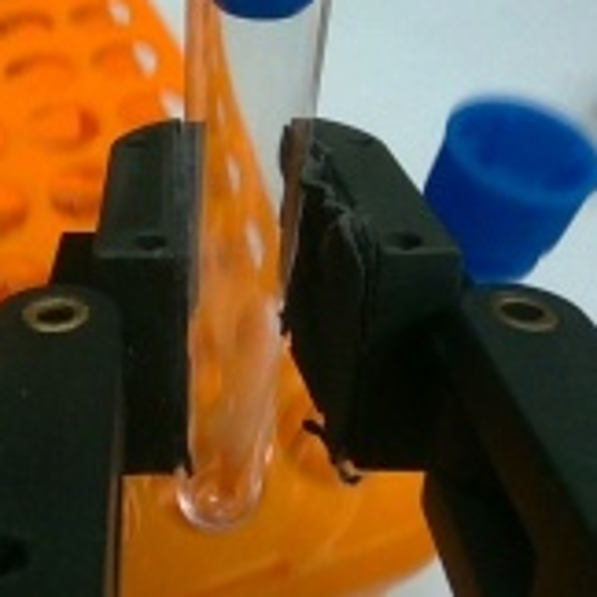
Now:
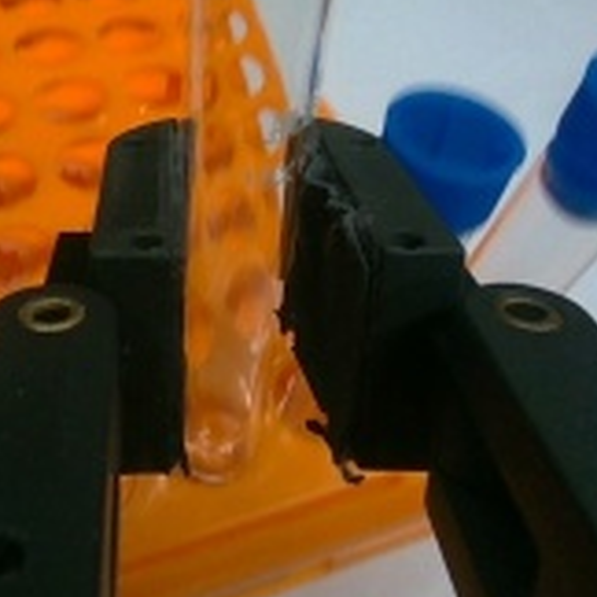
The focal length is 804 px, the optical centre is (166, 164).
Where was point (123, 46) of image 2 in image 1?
[31, 84]
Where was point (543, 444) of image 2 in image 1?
on the gripper
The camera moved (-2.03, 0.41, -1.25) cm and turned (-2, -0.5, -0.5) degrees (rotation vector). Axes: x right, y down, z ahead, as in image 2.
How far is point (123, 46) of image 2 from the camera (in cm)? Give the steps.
Match in image 1: (31, 84)
Lens distortion: small
Corrected for the turn = (31, 84) rotated by (2, 0.5, 0.5) degrees = (38, 55)
Shift in x = 38 − 123 = -85 px
Pixels from centre = 38 − 166 = -128 px
Depth = (focal length × move right − pixels from centre × move ahead) ÷ shift = (804 × (-2.03) − (-128) × (-1.25)) ÷ (-85) = (-1632.12 − 160) ÷ (-85) = -1792.12 ÷ (-85) = 21.1 cm
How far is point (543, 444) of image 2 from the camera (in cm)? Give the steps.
Match in image 1: it moves with the camera, so can't triangulate
Depth by eye ≈ 5.4 cm
